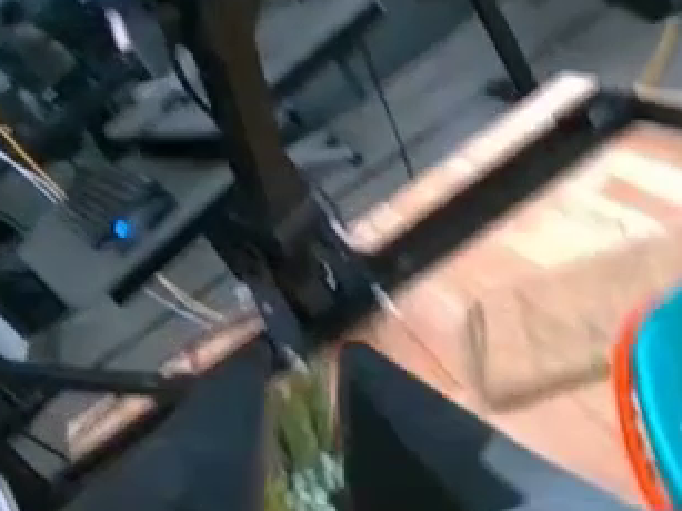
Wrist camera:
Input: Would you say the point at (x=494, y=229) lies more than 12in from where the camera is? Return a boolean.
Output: True
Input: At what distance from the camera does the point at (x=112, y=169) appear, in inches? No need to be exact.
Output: Somewhere near 59in.
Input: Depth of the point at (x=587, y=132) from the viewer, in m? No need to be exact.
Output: Roughly 0.77m.
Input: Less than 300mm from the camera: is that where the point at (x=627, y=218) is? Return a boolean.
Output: False
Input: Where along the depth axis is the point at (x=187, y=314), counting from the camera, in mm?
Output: The camera is 2989mm from the point at (x=187, y=314).
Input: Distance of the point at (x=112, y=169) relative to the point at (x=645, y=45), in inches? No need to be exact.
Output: approx 87in
